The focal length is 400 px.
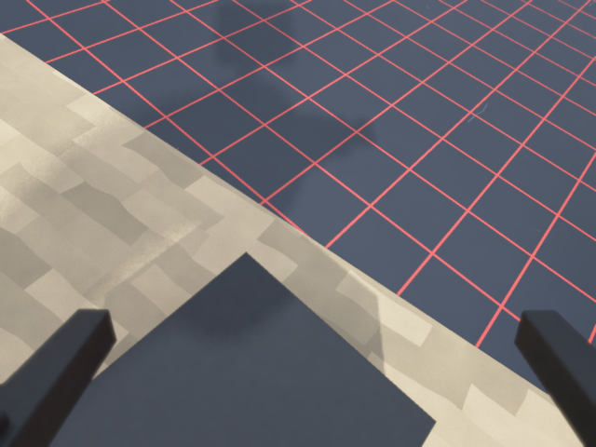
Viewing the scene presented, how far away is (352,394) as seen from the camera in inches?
5.83

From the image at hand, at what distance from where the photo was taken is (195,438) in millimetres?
133

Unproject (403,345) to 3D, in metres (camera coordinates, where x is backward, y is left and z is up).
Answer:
(-0.215, -0.056, -0.065)

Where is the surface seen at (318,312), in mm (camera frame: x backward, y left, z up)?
(-218, -11, -48)

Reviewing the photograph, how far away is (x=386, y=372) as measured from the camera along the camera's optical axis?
0.205 m

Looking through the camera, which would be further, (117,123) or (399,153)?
(399,153)

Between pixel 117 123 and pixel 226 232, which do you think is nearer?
pixel 226 232

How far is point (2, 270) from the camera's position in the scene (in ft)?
0.672

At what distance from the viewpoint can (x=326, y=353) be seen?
0.155m

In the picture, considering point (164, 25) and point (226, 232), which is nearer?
point (226, 232)

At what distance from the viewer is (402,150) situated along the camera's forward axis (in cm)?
30.2

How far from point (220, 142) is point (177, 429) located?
0.631 feet

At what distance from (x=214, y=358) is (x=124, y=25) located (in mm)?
308

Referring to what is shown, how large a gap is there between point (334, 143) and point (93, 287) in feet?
0.601

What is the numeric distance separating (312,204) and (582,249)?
187 mm

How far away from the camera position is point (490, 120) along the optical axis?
339mm

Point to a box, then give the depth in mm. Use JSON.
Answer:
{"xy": [243, 379], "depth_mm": 145}

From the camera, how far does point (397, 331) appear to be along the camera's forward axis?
0.717 feet
